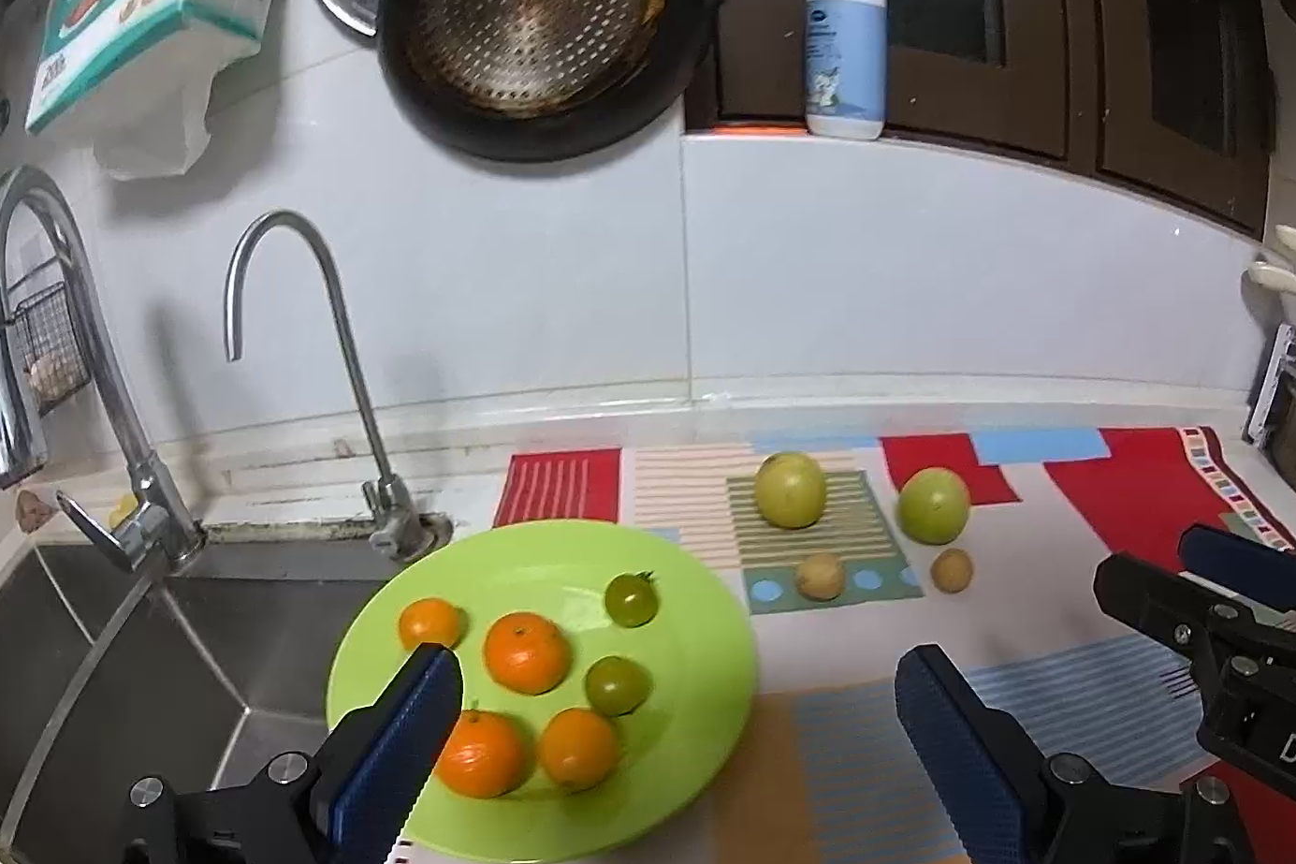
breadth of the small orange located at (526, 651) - 0.04 meters
